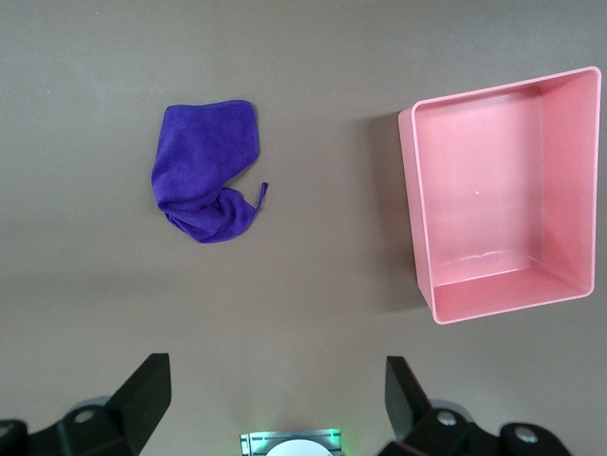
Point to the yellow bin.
Yellow bin not found.
